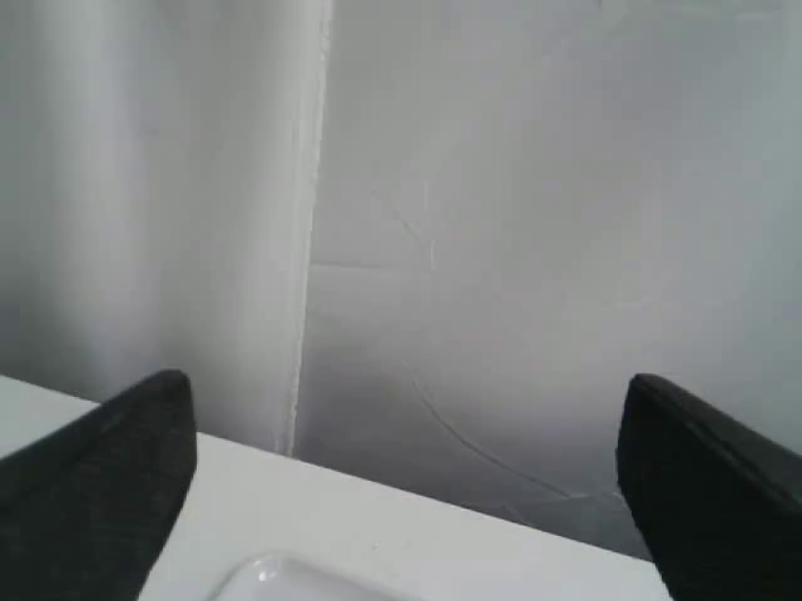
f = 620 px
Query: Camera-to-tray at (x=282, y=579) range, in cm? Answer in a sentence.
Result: The tray at (x=282, y=579) appears at a camera distance of 45.4 cm.
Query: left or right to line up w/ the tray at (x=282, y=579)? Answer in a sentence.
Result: In the photo, the tray at (x=282, y=579) is found to the left of the gripper.
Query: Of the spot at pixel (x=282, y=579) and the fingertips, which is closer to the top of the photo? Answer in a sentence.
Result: The fingertips are closer to the top edge than the spot at pixel (x=282, y=579).
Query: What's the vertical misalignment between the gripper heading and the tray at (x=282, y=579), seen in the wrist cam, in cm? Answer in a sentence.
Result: To bring the jaws onto the tray at (x=282, y=579) vertically in the wrist view, the gripper should travel 29.3 cm down.
